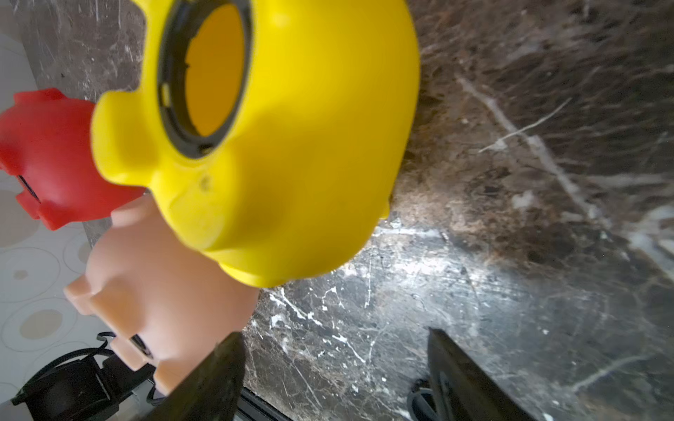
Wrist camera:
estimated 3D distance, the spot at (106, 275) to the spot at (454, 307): 20 centimetres.
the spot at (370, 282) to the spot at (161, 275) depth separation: 3 centimetres.
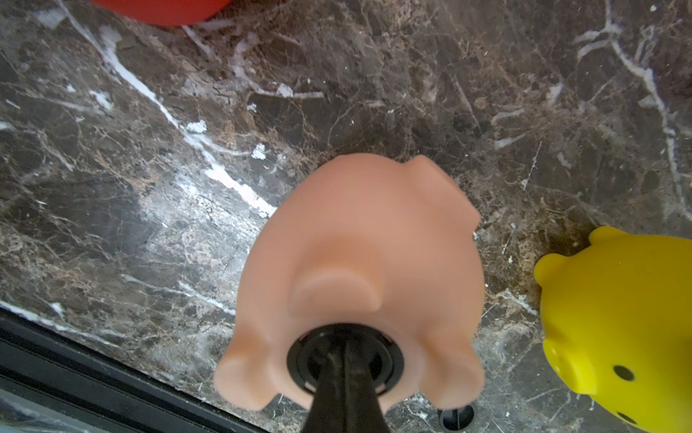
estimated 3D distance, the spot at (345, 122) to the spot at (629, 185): 23 centimetres.
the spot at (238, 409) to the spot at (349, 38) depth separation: 6 centimetres.
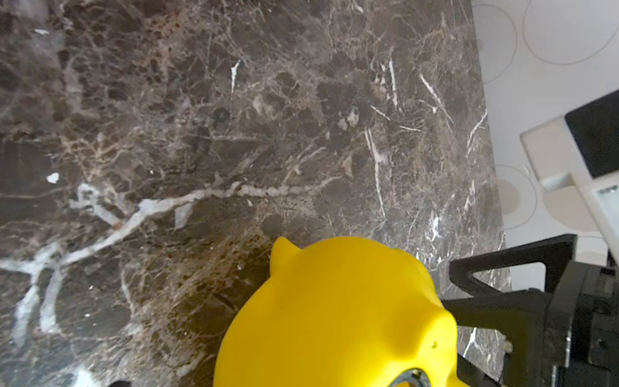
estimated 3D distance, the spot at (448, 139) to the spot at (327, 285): 32 centimetres.
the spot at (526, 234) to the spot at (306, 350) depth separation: 48 centimetres.
